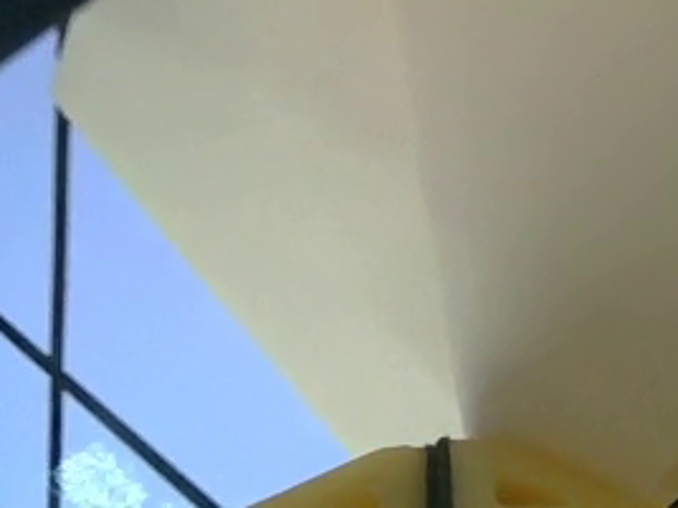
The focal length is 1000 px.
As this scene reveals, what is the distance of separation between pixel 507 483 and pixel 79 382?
100 millimetres

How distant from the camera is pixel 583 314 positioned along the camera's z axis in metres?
0.093

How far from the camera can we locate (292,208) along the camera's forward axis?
118 millimetres

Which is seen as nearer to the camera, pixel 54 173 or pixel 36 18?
pixel 36 18

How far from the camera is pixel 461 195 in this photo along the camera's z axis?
9.9cm

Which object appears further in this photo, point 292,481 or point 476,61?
point 292,481

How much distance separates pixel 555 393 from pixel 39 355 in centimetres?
10.3

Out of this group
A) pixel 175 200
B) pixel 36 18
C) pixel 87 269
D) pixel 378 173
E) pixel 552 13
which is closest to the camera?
pixel 36 18

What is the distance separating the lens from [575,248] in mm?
91

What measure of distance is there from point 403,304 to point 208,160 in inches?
1.32

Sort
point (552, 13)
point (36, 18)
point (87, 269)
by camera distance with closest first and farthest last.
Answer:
point (36, 18)
point (552, 13)
point (87, 269)

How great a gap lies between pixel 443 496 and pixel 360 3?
5.0 cm

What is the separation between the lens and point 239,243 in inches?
4.99

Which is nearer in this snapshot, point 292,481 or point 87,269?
point 292,481

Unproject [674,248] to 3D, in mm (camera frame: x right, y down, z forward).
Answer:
(29, 0, 84)

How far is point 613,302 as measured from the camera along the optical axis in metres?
0.090

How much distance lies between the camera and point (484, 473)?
8.3 cm

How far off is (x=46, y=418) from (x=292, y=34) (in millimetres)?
95

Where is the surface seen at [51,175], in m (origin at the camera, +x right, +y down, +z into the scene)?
(-0.043, -0.012, 0.154)

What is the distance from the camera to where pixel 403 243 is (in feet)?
0.349

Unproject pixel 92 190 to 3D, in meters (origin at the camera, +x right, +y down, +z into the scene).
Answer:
(-0.035, -0.009, 0.147)

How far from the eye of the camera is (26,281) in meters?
0.169

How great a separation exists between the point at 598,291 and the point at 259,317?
1.97 inches
